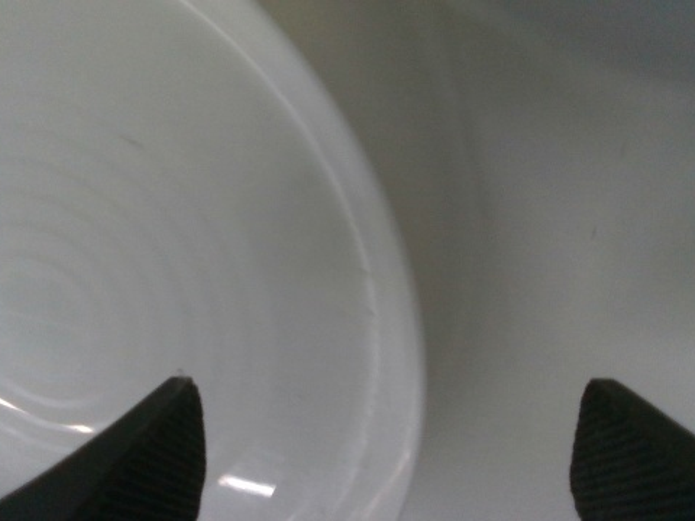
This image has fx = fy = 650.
depth of the point at <678, 83>
11.7 cm
I want to know how far the point at <608, 161> is from the camera.
12.3 cm
Quick one: depth of the point at <319, 249>?
14.0 cm
Let me know the depth of the point at <666, 191>.
12.4 cm
how far away is the point at <475, 226> from the camera in this shot
13.4 cm
Looking at this photo, what's the depth of the point at <474, 103>?
12.5 cm
depth from camera for the point at <177, 307>
15.0 cm
Distance between the point at <608, 161> and the point at <319, 249> please
6.0 cm
